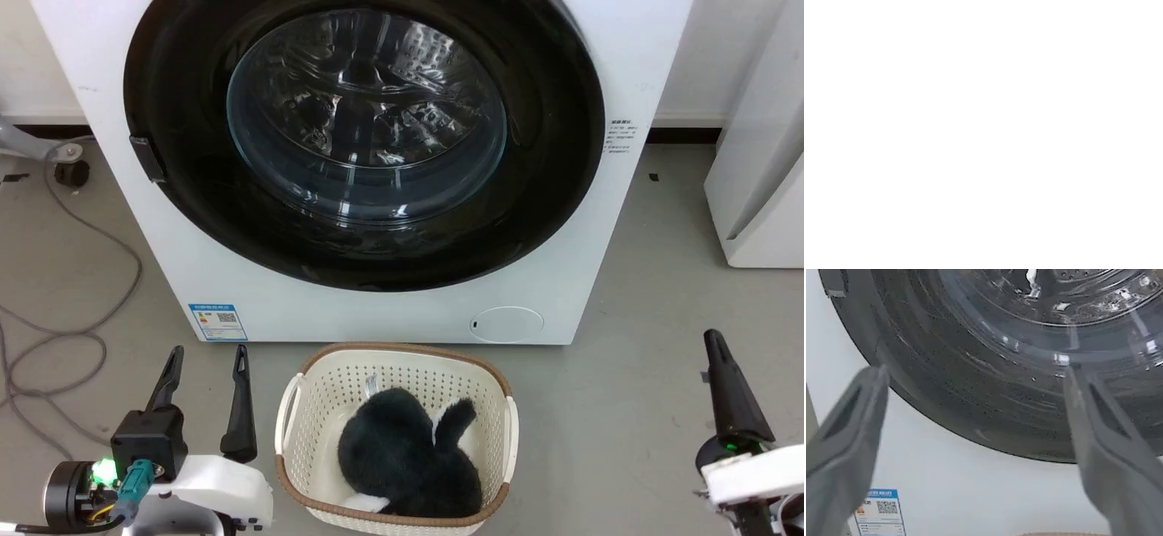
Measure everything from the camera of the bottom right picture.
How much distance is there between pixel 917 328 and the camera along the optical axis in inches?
16.87

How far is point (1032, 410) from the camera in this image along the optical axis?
472mm

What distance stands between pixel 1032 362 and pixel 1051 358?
0.074 feet

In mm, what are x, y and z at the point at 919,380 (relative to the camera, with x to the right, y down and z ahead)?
(-66, -22, 449)

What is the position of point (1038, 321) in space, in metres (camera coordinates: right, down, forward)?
(0.057, -0.087, 0.476)

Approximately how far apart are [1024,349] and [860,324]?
0.175m

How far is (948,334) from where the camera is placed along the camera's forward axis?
44.4 cm

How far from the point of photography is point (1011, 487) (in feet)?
1.921

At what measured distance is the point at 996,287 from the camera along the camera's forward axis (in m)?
0.456

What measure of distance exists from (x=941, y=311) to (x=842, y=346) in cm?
11.2

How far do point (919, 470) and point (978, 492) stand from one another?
83mm

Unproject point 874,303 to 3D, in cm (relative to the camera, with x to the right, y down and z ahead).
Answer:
(-10.1, -9.1, 40.3)

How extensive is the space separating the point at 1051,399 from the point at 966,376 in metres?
0.090

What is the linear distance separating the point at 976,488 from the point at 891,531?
6.15 inches

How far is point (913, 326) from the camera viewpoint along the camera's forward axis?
1.396 ft

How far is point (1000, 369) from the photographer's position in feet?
1.529

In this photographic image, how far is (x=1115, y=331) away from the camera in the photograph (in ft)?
1.556

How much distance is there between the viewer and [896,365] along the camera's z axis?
438 mm
